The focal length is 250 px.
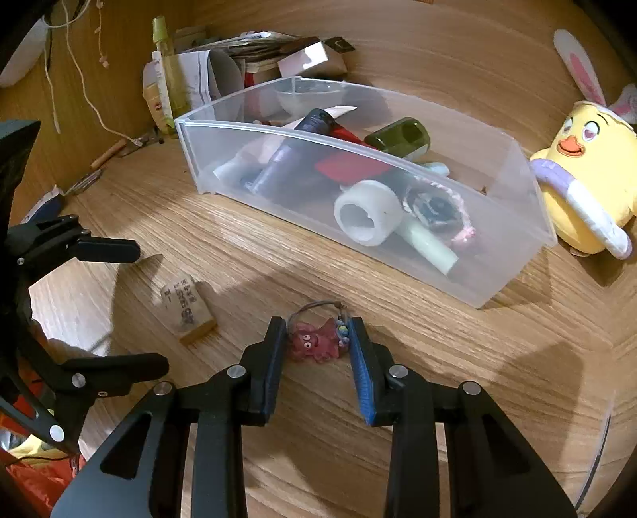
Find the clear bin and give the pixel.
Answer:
[398, 222]

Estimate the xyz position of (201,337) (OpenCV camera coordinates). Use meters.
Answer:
(-0.064, 0.042, 0.125)

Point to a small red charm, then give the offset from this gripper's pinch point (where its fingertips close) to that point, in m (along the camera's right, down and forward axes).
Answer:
[316,342], offset (0.000, 0.004, -0.007)

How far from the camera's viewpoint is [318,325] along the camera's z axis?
13.1cm

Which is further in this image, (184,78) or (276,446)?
(184,78)

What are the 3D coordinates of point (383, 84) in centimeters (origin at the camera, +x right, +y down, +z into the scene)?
(10.0, -26.1, 27.7)

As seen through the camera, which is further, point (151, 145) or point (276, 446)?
point (151, 145)

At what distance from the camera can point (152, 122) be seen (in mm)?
356

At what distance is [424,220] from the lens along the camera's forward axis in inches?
4.43

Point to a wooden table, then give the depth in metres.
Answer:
[457,358], 0.114 metres

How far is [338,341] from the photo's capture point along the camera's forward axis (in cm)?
12.2

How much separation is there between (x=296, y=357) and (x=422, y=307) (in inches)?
3.10

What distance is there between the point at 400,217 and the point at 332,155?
0.047m

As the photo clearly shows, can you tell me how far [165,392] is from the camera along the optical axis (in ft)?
0.201

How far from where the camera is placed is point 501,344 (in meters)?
0.116

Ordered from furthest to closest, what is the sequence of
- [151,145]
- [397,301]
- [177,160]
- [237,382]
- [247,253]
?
[151,145]
[177,160]
[247,253]
[397,301]
[237,382]

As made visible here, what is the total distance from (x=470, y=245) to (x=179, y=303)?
0.530ft

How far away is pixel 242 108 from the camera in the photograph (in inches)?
7.66

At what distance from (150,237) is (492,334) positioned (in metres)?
0.267

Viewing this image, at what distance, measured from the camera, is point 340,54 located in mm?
265
